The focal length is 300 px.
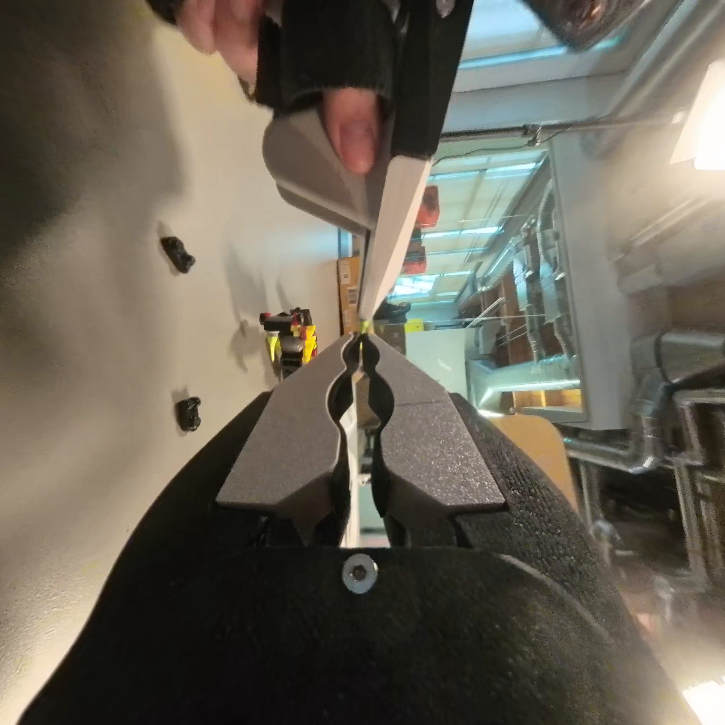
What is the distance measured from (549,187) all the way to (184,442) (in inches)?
174.58

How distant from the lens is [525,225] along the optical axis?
4.192 m

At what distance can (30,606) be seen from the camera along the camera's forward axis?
7.3 centimetres

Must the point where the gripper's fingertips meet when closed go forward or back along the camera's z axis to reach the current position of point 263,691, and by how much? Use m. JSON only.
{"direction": "back", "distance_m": 0.114}

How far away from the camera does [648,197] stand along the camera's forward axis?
8.752ft

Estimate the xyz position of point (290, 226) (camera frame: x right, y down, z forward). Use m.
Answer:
(-0.066, -0.125, 0.280)

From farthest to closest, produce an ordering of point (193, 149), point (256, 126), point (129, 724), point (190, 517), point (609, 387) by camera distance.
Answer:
point (609, 387)
point (256, 126)
point (193, 149)
point (190, 517)
point (129, 724)

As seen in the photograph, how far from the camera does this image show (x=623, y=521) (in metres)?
2.736

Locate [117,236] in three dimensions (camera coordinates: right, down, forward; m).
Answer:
(-0.082, -0.042, 0.101)

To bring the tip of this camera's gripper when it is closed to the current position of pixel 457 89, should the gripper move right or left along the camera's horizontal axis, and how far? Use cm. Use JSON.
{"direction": "right", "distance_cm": 91.6}

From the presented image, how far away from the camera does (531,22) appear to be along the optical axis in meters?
2.486

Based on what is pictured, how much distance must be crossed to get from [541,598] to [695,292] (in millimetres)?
3543

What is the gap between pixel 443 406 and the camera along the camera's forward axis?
0.091 metres

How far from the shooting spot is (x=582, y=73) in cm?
279.4

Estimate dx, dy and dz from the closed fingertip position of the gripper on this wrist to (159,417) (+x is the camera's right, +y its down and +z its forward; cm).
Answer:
(-7.6, 3.4, -3.8)

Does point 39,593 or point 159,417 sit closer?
point 39,593

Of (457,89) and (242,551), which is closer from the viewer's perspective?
(242,551)

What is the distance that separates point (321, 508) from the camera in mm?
72

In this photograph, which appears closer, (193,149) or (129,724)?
(129,724)

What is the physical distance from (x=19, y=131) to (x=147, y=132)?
0.051 m

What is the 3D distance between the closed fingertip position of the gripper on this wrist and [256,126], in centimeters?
18.1

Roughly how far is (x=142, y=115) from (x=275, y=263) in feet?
0.422

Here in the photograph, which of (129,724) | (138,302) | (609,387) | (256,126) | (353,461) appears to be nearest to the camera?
(129,724)

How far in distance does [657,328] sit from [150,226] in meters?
3.638

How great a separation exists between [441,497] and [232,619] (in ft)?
0.141

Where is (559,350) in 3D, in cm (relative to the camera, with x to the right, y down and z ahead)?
(261.0, -15.3, 403.1)

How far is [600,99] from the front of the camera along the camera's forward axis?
2.770 m
